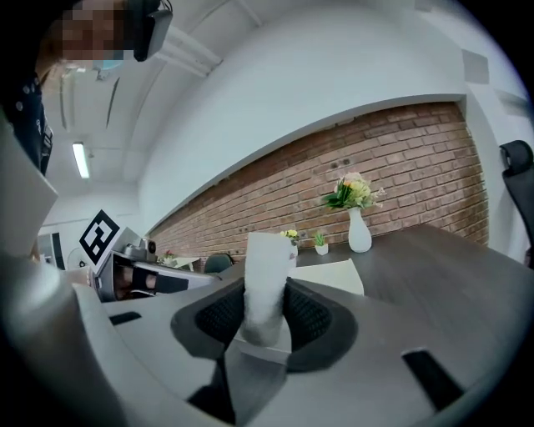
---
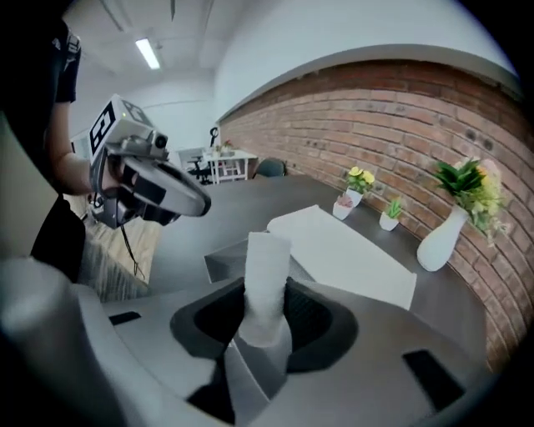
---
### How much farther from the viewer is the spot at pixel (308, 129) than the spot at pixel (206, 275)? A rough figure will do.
47 centimetres

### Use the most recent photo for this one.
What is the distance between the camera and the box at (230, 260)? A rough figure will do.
22 centimetres

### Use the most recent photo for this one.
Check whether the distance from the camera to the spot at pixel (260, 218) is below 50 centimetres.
yes

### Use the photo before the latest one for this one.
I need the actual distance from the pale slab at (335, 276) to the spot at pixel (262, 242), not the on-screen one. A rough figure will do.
26 centimetres

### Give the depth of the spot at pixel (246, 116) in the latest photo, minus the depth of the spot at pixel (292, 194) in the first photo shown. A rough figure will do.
59 centimetres

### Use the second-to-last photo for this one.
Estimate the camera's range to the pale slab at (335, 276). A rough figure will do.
26 centimetres

